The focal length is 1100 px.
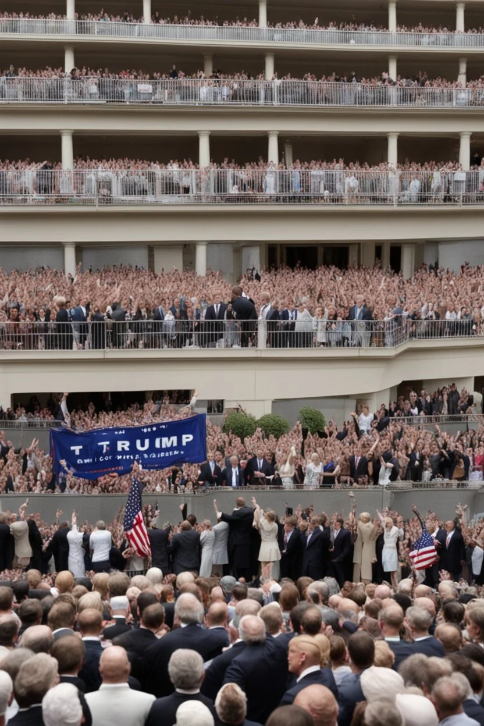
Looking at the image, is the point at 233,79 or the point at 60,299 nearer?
the point at 60,299

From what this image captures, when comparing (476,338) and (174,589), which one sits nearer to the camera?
(174,589)

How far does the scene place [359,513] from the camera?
73.6ft

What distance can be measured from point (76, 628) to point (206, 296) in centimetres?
2149

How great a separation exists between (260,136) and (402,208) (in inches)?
281

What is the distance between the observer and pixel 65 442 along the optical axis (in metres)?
21.5

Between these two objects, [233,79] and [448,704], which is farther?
[233,79]

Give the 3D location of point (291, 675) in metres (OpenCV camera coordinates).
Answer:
(0.41, 2.57, 9.03)

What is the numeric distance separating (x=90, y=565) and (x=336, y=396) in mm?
15043

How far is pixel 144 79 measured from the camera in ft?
124

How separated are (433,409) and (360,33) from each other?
1690 cm

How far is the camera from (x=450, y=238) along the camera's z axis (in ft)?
131

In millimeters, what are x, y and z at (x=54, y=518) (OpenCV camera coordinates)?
(-3695, 3063, 21672)

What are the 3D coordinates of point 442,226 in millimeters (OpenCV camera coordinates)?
(7141, -4882, 39094)

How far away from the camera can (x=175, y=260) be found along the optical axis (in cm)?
3944

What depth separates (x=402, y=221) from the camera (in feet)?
126

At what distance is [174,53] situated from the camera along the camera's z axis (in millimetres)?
40469

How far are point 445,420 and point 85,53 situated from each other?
787 inches

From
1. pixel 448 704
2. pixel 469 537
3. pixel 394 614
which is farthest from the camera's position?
pixel 469 537

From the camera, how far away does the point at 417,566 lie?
17.8 meters

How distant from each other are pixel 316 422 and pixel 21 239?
1317 centimetres

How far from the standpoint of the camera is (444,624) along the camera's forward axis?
9.52 m

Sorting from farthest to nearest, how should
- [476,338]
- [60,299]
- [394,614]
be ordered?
1. [476,338]
2. [60,299]
3. [394,614]
